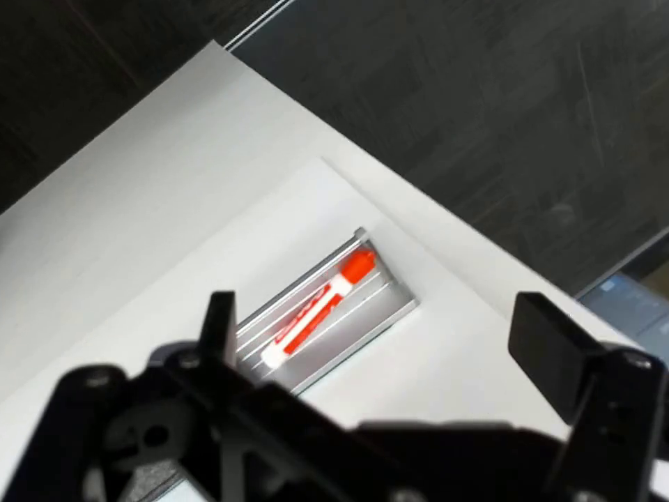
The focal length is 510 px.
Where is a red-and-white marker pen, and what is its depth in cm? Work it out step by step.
Pixel: (295, 332)
Opposite edges: (265, 364), (372, 251)
Span in pixels = sqrt((372 - 265)^2 + (364 - 251)^2) = 156 px
Physical span: about 12.5 cm
Depth = focal length * physical span / span in pixels = 510 * 12.5 / 156 = 40.9 cm
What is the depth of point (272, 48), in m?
1.44
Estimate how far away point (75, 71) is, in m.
1.25
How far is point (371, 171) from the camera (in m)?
0.58
